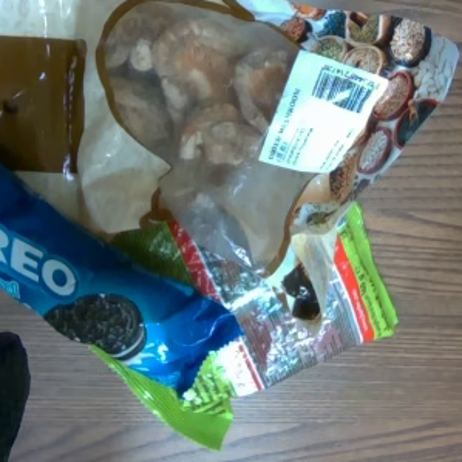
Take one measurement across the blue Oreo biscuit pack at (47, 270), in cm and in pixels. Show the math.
True size: about 4.2 cm
Endpoints: (24, 303), (78, 226)
Size in pixels = sqrt((78 - 24)^2 + (303 - 226)^2) = 94 px
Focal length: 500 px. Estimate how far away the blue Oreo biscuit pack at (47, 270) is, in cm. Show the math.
Distance = focal length * true size / size in pixels = 500 * 4.2 / 94 = 22.3 cm
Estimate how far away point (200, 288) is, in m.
0.26
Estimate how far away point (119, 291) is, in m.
0.23
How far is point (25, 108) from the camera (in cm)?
25.9
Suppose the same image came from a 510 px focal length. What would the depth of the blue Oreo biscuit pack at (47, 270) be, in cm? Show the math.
Distance = focal length * true size / size in pixels = 510 * 4.2 / 94 = 22.8 cm
